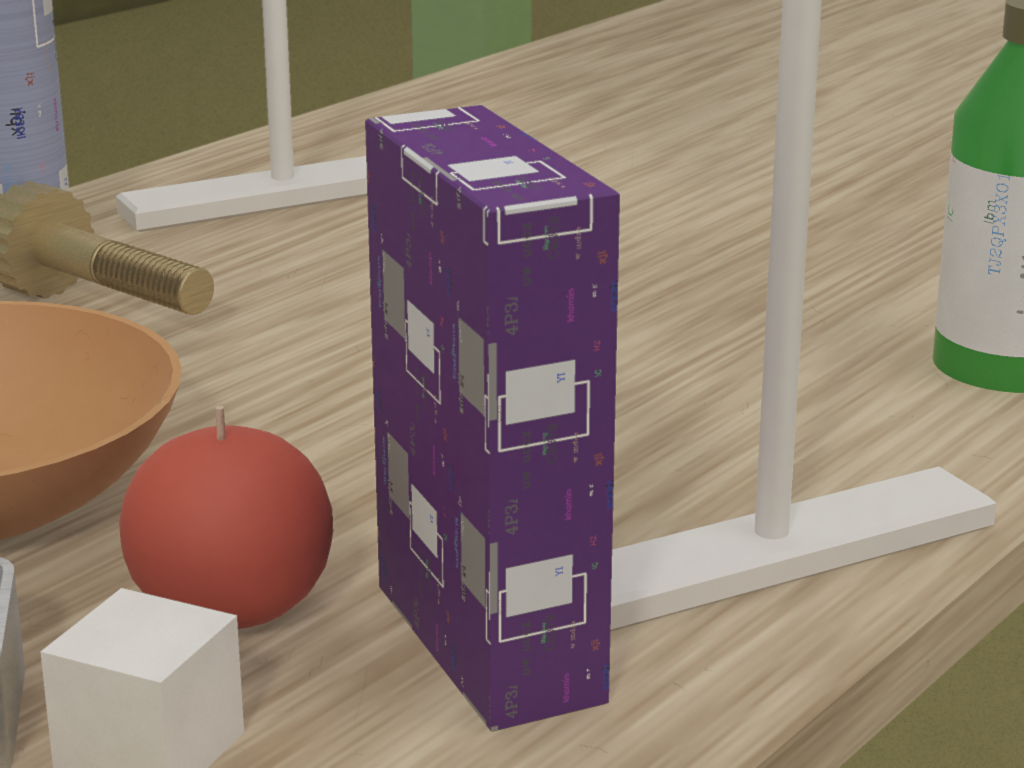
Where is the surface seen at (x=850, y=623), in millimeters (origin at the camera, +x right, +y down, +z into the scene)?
(104, 74, 623)

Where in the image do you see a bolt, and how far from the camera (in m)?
(70, 250), 0.849 m

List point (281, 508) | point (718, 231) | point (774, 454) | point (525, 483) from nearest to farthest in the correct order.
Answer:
point (525, 483), point (281, 508), point (774, 454), point (718, 231)

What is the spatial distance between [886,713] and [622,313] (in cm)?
28.3

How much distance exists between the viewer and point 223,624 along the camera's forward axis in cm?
54.9

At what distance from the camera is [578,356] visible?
0.533 metres

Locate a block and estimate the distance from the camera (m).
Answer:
(144,686), 0.524 m

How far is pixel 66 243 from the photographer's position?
33.52 inches

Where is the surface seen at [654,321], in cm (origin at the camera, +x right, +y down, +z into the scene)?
(6.0, -2.6, 85.3)

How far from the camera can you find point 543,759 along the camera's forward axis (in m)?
0.556

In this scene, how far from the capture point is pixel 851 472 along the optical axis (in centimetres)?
72.0

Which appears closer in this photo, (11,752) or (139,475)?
(11,752)

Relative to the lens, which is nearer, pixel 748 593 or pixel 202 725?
pixel 202 725

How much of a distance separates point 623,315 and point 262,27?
3.792 meters

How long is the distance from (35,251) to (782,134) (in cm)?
38.8

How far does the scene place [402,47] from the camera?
4357 millimetres

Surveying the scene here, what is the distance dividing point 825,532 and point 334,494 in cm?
17.1

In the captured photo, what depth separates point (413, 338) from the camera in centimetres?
57.3

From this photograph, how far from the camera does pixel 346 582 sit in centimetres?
64.7
